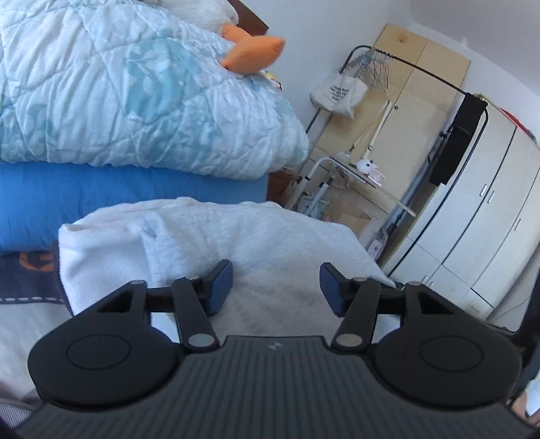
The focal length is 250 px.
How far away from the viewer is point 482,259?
131.3 centimetres

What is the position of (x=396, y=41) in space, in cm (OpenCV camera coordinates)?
(99.1, -137.0, 153.8)

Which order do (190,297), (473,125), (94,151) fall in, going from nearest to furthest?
(190,297)
(94,151)
(473,125)

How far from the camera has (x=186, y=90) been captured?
0.770ft

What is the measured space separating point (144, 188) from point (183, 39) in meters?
0.206

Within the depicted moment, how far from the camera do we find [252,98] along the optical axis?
12.80 inches

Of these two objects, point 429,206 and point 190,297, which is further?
point 429,206

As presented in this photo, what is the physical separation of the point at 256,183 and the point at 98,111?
290 mm

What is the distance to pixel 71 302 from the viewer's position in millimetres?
100

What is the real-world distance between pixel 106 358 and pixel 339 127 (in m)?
1.993

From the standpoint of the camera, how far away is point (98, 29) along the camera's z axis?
0.157 m

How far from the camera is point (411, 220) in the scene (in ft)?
5.099

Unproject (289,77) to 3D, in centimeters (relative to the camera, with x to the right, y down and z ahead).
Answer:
(8.6, -74.4, 127.9)

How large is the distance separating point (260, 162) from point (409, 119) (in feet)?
5.533

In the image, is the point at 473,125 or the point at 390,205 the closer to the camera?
the point at 473,125

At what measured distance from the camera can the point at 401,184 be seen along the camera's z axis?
1.638 metres

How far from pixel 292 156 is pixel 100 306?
16.83 inches

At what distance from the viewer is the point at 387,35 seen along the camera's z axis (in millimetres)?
1569

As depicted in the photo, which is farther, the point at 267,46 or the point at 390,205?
the point at 390,205

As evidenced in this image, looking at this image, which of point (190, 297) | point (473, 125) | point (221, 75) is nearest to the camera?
point (190, 297)

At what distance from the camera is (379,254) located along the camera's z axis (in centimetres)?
167.3

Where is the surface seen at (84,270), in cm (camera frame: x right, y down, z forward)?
(-10.3, 3.3, 10.6)

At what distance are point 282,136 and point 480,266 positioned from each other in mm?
1807
